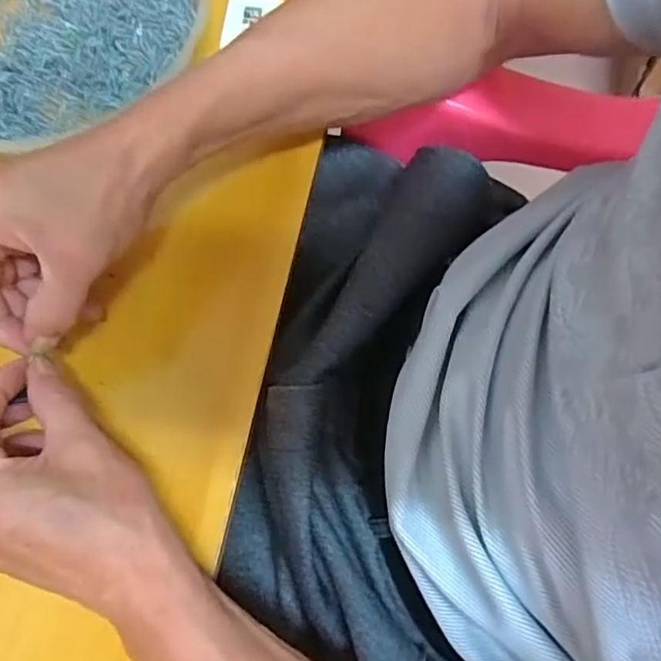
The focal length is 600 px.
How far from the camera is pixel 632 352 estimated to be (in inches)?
9.27

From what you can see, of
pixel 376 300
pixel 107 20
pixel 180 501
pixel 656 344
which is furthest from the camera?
pixel 107 20

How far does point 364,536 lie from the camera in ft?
1.152

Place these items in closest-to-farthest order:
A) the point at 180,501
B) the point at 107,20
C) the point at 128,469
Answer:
the point at 128,469
the point at 180,501
the point at 107,20

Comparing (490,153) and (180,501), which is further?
(490,153)

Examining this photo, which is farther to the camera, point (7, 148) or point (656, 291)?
point (7, 148)

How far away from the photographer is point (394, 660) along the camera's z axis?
0.318 meters

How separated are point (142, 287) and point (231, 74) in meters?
0.136

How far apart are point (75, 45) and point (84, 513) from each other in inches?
11.96

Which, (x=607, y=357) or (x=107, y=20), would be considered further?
(x=107, y=20)

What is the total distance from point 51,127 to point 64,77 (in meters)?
0.033

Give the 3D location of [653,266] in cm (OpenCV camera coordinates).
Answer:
(12.5, -2.4, 23.7)

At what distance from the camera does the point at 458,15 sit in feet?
1.121

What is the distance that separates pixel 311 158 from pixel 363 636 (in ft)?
0.954

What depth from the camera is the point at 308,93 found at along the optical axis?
34.6cm

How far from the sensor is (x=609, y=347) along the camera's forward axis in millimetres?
246

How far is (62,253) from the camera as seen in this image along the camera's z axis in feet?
0.954

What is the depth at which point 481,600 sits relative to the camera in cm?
28.7

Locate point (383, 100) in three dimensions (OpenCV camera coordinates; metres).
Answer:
(0.032, -0.138, 0.370)

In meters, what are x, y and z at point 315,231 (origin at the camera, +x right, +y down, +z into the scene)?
(-0.011, -0.065, 0.408)

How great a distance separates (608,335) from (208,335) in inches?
8.78

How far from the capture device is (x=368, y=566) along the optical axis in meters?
0.349

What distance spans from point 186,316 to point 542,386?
21.2 cm
